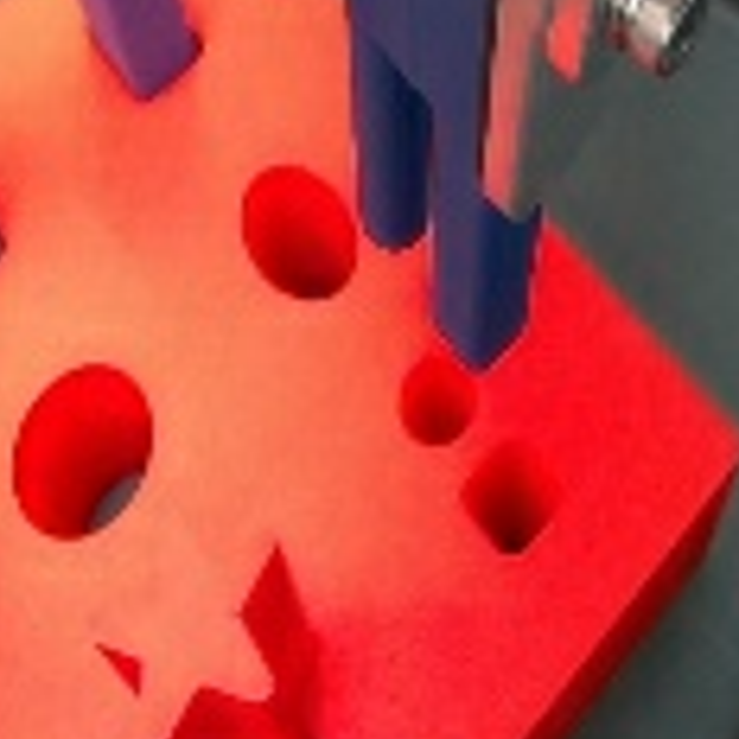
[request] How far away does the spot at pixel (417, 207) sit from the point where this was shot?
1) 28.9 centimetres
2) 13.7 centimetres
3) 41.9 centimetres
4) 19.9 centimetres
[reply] 4
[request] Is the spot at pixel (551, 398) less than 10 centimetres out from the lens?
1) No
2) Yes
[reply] 1
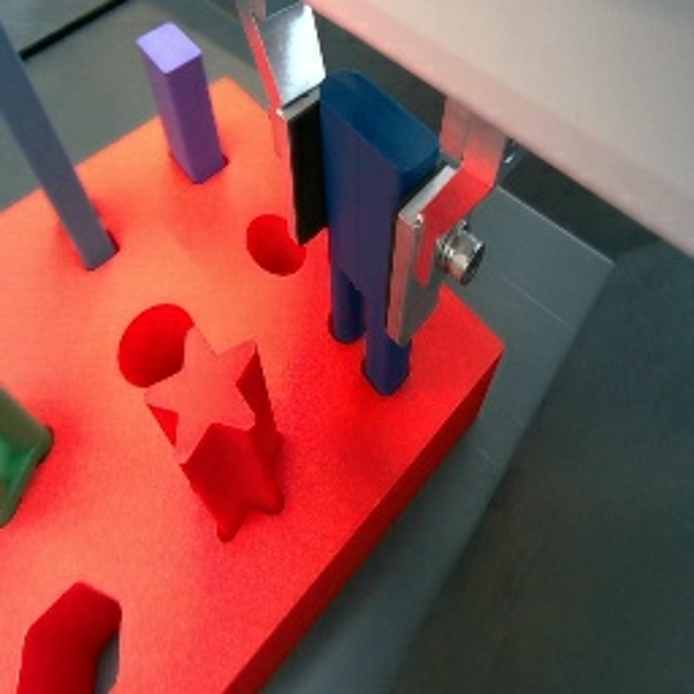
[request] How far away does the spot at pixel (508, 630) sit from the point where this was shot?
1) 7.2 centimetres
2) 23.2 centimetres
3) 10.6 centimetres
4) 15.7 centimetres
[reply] 4
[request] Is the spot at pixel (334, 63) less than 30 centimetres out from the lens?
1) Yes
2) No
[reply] 2
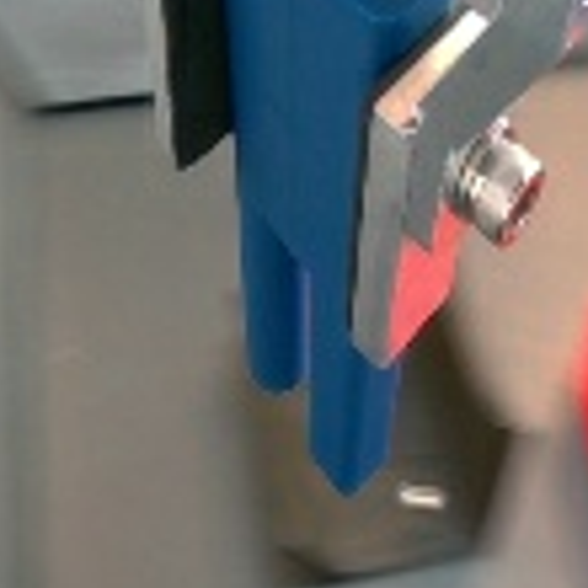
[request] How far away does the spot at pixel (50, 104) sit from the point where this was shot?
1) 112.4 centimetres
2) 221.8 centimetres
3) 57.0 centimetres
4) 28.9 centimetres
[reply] 3
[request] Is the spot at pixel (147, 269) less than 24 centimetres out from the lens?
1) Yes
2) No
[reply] 2
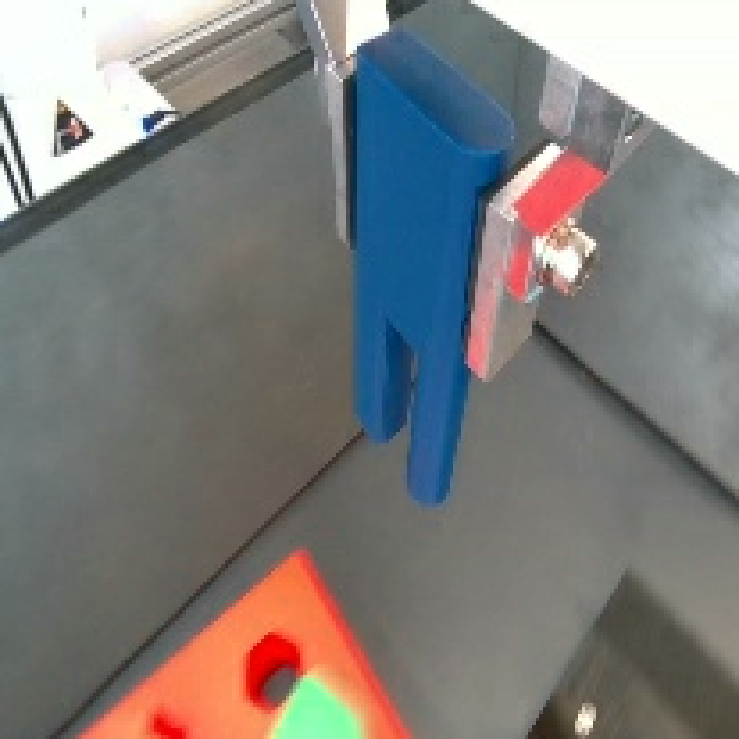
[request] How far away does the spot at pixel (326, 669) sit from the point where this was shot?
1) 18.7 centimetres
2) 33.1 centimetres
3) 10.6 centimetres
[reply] 2
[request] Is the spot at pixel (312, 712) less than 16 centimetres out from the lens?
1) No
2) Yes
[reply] 1
